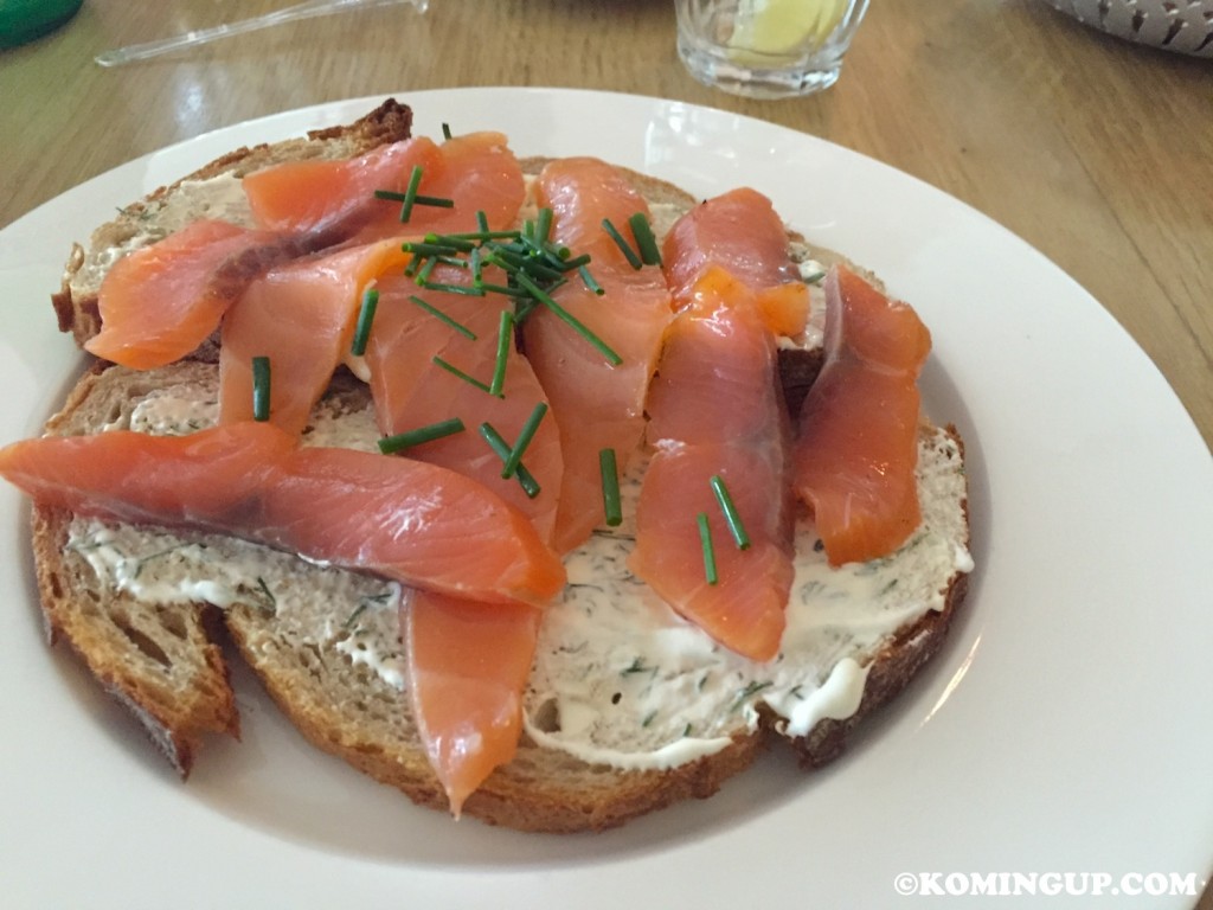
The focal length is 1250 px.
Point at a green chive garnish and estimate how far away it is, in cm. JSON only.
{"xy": [569, 319], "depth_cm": 26.3}
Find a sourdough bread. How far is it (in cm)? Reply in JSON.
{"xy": [360, 626], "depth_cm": 23.9}
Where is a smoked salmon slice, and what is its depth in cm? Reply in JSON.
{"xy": [444, 626], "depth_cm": 23.0}
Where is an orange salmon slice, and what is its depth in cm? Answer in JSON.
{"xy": [614, 318], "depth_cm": 26.9}
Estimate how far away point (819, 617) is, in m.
0.24
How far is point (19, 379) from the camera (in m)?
0.28
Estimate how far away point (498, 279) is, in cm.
27.6
